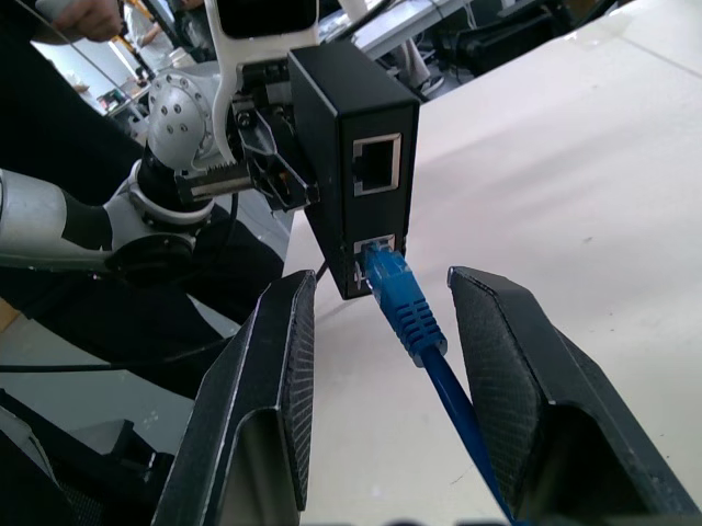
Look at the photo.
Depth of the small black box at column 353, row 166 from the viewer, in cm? Approximately 10.5 cm.
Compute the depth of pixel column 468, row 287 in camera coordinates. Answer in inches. About 3.5 in.
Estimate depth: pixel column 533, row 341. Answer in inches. 2.6 in or so.
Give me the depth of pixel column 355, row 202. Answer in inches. Looks like 4.3 in.
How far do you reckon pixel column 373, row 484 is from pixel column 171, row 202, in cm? Straight line: 23.7 cm.
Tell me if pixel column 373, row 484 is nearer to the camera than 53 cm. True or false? True
